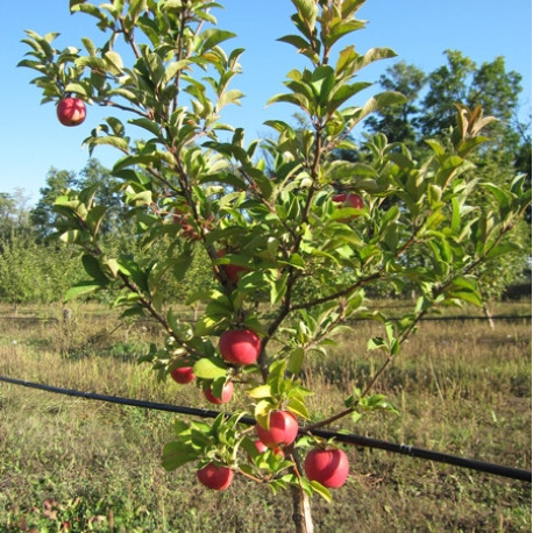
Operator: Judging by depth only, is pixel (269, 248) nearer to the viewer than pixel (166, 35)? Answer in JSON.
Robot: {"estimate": true}
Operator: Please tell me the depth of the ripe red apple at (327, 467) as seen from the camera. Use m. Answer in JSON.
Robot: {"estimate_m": 1.36}
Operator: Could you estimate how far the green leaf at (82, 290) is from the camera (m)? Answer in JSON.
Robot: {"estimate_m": 1.28}
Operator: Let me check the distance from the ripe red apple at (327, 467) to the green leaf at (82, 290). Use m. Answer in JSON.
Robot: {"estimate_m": 0.51}
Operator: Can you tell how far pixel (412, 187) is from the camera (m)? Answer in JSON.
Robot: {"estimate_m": 1.24}
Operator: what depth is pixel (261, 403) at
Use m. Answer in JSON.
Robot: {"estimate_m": 1.28}
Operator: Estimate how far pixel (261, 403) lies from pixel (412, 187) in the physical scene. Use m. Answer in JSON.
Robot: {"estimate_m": 0.42}
